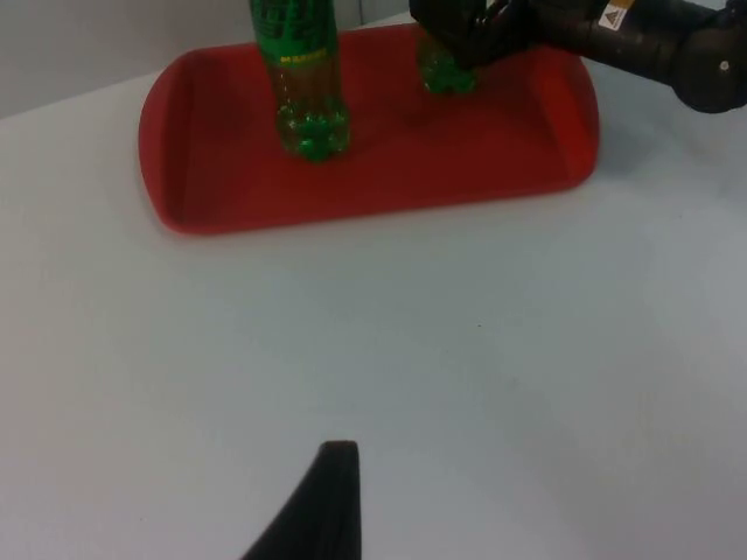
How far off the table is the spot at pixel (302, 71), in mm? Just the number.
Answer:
92
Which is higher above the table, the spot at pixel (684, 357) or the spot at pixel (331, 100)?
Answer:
spot at pixel (331, 100)
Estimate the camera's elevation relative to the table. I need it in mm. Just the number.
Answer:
399
